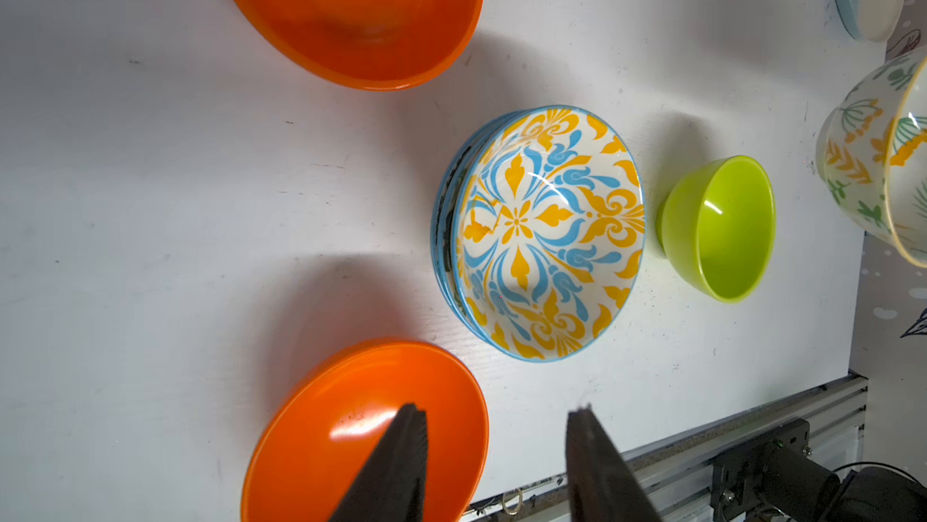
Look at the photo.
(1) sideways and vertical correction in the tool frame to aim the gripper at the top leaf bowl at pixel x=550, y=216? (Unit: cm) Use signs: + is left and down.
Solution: (-3.1, 2.6)
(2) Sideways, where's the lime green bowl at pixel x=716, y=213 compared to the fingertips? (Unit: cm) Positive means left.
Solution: -19.5
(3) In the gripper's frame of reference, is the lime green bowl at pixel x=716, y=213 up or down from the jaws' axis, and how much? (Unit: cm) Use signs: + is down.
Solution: 7.1
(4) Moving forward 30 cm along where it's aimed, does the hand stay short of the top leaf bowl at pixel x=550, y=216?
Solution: No.
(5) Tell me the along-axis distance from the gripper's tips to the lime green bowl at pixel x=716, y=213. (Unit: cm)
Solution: 24.2
